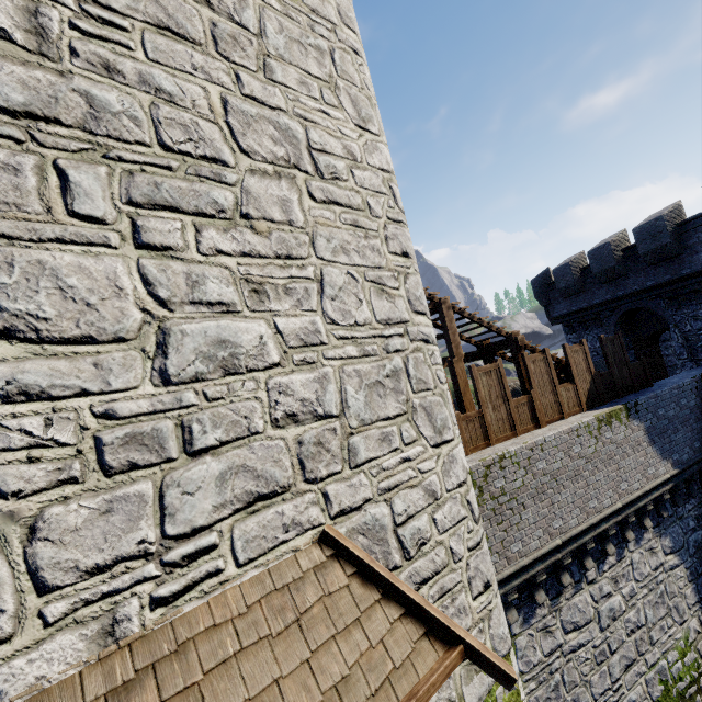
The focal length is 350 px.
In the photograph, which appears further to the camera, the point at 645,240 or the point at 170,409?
the point at 645,240

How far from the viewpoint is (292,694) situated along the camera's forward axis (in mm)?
2633

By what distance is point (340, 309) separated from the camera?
173 inches

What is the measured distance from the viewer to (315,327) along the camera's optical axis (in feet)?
13.4

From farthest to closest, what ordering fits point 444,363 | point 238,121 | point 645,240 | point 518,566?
1. point 645,240
2. point 444,363
3. point 518,566
4. point 238,121

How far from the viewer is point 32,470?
7.78ft

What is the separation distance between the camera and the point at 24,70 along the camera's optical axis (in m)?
2.85

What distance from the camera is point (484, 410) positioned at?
9.40 meters

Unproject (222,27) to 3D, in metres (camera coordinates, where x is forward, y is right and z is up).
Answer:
(4.20, -1.54, 3.86)

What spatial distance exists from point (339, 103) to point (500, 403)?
8.08 metres

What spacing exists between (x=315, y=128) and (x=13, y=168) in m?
3.42

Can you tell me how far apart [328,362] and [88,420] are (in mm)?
2284

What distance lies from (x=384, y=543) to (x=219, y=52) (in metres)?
6.02

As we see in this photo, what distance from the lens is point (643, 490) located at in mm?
10398

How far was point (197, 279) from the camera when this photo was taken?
3355mm

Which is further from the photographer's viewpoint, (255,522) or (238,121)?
(238,121)

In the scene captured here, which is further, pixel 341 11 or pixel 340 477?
pixel 341 11

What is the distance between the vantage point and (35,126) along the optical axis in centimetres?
281

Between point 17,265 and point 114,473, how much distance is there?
1.67 m

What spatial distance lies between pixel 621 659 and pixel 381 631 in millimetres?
11229

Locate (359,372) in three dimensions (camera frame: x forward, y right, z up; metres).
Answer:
(4.36, 0.10, -0.27)

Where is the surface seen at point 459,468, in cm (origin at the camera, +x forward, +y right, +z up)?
(514, 158, -173)

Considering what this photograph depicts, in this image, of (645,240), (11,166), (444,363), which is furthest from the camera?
(645,240)
